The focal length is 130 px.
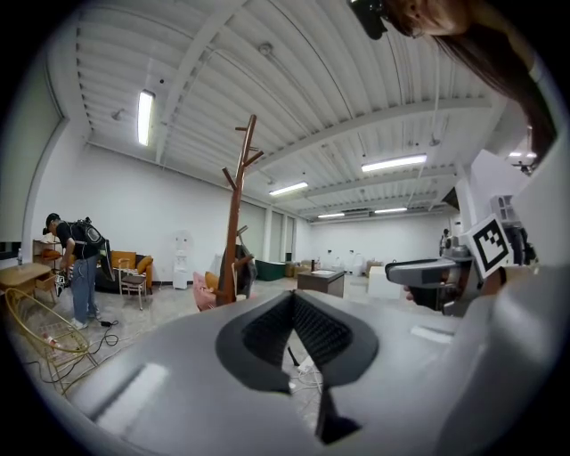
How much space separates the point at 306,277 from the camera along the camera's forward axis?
69.33 inches

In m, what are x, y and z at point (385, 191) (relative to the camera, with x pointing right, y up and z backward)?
(3.004, 1.059, -3.533)

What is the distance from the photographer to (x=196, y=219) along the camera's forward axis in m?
2.945

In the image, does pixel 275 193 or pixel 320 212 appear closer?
pixel 275 193

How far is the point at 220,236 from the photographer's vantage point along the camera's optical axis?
11.136 ft

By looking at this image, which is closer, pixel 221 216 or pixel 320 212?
pixel 221 216

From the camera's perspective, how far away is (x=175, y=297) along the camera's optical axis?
182.3cm

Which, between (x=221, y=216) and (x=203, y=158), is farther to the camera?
(x=221, y=216)

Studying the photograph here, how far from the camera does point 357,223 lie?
5.278 meters

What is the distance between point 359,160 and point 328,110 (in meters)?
1.342

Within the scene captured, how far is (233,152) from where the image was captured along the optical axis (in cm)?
238.1

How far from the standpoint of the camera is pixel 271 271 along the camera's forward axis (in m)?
4.017

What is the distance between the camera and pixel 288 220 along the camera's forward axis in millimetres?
5493

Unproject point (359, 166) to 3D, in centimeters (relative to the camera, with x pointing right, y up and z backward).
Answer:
(154.8, 129.9, -255.0)

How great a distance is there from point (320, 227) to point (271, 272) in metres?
3.130

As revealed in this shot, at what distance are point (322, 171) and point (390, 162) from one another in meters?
1.463

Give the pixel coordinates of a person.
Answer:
(80, 266)

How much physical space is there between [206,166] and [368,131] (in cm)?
344.9
